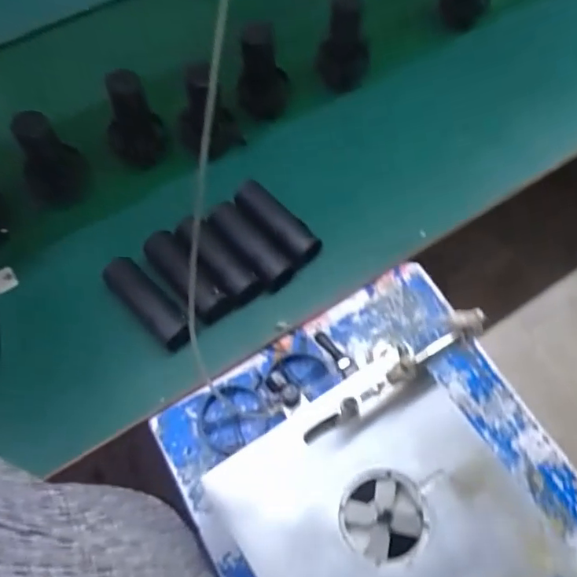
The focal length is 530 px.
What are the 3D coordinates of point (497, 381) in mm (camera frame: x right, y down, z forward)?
(326, 145, 812)

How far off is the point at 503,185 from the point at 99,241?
0.860 metres

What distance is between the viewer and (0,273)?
2.815 feet

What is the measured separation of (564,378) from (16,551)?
161.1 centimetres

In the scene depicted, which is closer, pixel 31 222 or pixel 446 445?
pixel 446 445

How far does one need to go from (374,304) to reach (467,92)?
530 millimetres

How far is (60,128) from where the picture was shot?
0.967 meters

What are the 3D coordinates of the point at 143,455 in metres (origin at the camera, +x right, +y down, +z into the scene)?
(-0.375, 0.433, 1.366)

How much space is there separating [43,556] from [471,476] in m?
0.453

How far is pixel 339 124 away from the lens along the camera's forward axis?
107.6 cm

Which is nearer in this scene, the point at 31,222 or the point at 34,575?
the point at 34,575

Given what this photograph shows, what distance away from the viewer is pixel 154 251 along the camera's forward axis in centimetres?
86.2

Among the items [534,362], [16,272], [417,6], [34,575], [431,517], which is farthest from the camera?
[534,362]

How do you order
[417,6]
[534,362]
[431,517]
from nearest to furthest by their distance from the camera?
[431,517]
[417,6]
[534,362]

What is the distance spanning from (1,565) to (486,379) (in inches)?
27.19

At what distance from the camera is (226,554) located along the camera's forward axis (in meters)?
0.700

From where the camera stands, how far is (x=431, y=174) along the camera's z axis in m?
1.190

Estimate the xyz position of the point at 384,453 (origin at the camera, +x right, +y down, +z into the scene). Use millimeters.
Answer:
(113, 193, 611)

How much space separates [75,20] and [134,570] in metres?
1.144

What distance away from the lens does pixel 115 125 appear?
0.937 meters

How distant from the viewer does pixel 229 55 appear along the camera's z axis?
92.5cm

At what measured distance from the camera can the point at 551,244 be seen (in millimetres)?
1634

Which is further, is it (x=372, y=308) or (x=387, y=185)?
(x=387, y=185)
